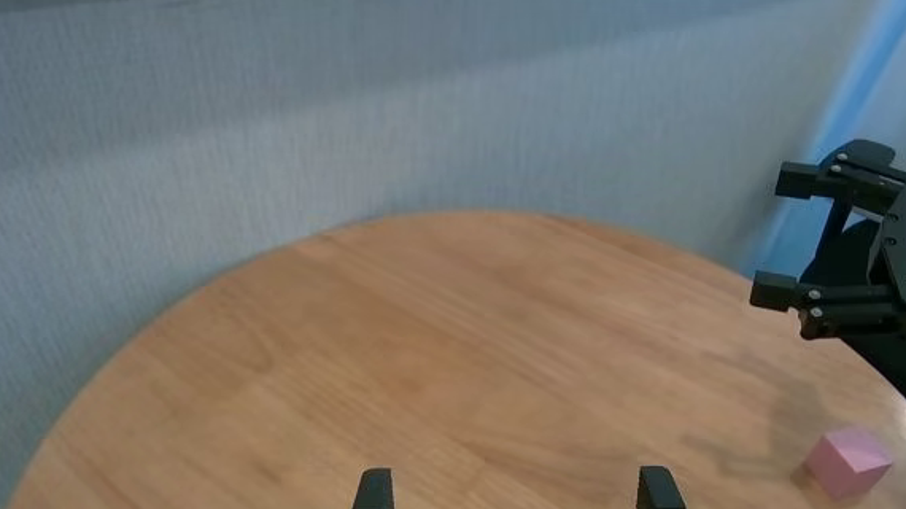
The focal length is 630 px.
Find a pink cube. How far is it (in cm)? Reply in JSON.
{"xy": [846, 462], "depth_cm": 37.2}
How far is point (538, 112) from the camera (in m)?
0.665
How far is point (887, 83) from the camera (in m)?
1.169
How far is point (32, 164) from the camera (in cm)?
38.7
